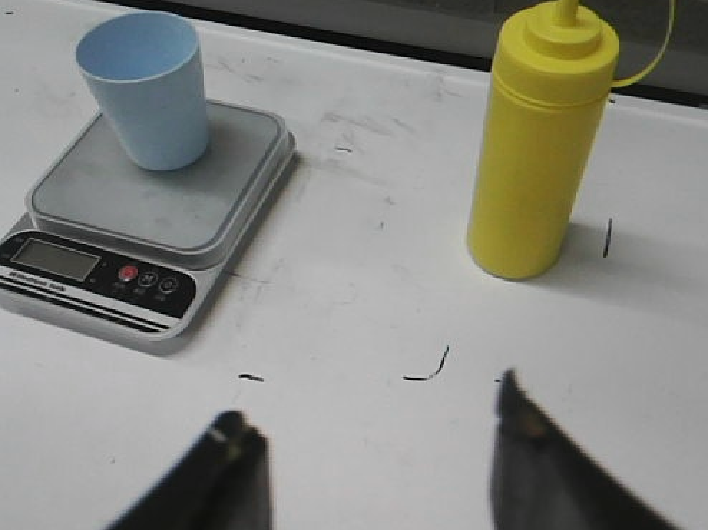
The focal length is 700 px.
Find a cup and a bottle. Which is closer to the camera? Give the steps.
Cup: at (139, 59), depth ≈ 46.5 cm
Bottle: at (556, 58), depth ≈ 35.0 cm
Depths: 35.0 < 46.5
Closer to the camera: bottle
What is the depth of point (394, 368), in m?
0.43
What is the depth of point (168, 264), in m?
0.45
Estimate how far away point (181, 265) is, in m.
0.45
